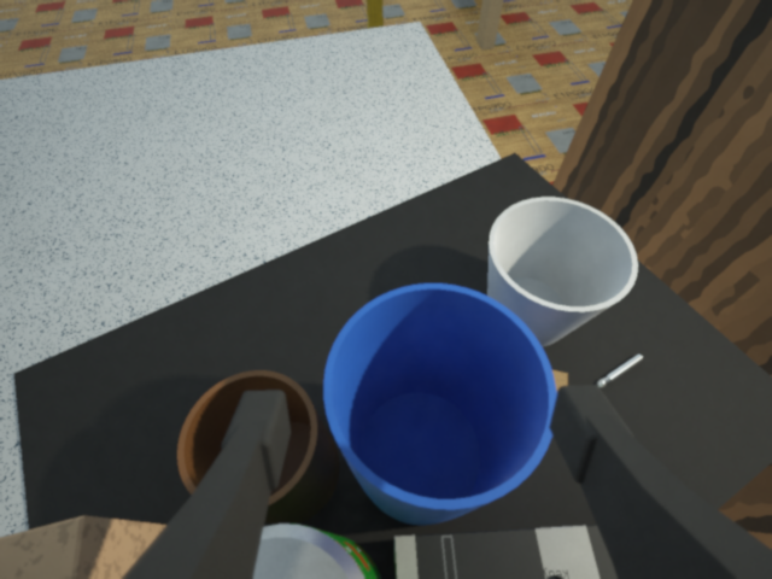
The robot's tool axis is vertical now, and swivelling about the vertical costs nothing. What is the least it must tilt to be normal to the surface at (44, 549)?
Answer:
0°
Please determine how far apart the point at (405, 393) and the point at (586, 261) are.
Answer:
15.9 cm
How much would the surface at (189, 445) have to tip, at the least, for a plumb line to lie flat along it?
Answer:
1°
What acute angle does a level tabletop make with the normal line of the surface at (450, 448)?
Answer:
90°
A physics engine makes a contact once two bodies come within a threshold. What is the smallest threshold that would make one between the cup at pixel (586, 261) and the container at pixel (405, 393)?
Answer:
5.1 cm
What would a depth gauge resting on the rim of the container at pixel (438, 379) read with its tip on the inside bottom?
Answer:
13.0 cm
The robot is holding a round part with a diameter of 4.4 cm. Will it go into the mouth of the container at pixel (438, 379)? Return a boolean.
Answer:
True
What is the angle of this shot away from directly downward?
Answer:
32°
